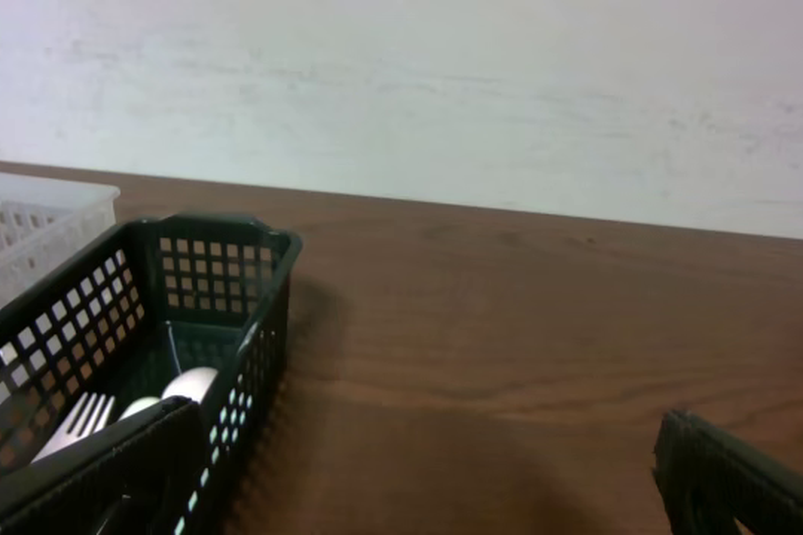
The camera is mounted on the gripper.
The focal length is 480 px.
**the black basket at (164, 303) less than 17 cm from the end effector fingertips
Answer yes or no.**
no

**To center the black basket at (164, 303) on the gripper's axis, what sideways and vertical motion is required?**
left: 20 cm, then down: 10 cm

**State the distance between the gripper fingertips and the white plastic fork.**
28 cm

